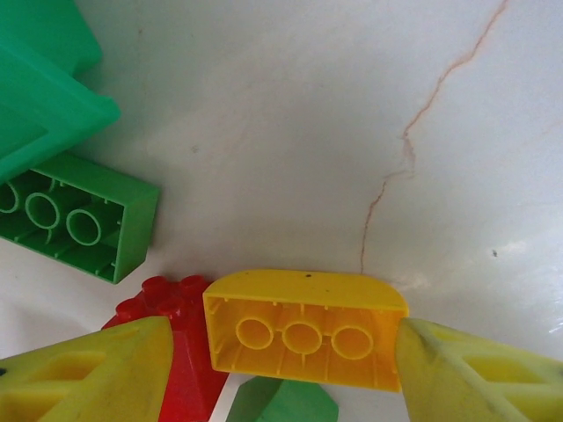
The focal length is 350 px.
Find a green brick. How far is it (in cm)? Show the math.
Position in the image: (73, 210)
Edges: (57, 260), (94, 165)
Apparent size = √((94 − 57)² + (260 − 165)²) = 102 px
Physical size ≈ 3.6 cm
Distance from the camera = focal length × physical size ÷ apparent size = 350 × 3.6 ÷ 102 = 12.4 cm
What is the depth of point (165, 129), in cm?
12.2
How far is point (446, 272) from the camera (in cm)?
11.7
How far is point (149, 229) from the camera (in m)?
0.129
